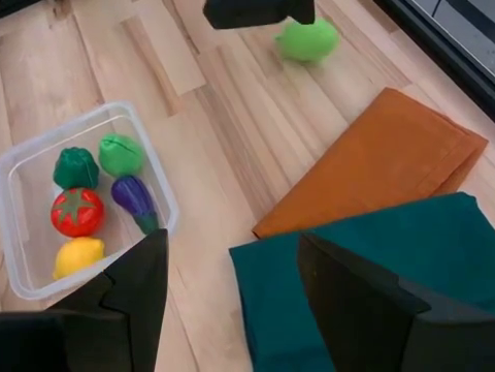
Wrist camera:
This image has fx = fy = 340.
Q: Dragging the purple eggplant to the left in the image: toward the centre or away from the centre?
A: away from the centre
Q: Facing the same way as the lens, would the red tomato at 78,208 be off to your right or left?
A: left
